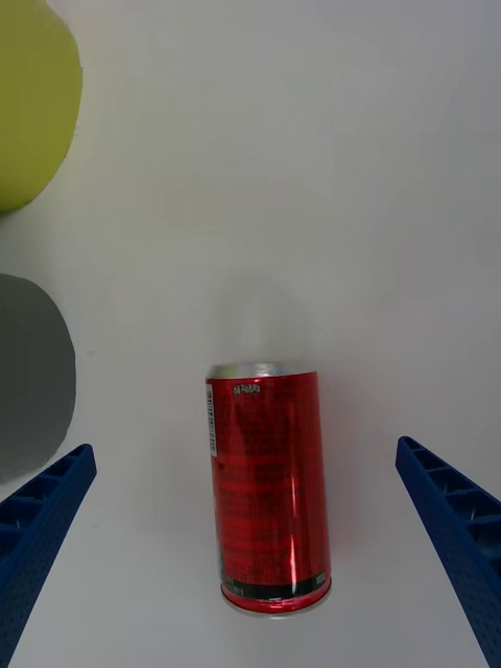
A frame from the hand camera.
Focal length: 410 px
At full length, the small red can at (268, 486) measures close to 9.8 cm.
To fit around the small red can at (268, 486), the fingers should spread 4.9 cm.
The distance between the lens and the small red can at (268, 486) is 16.7 cm.
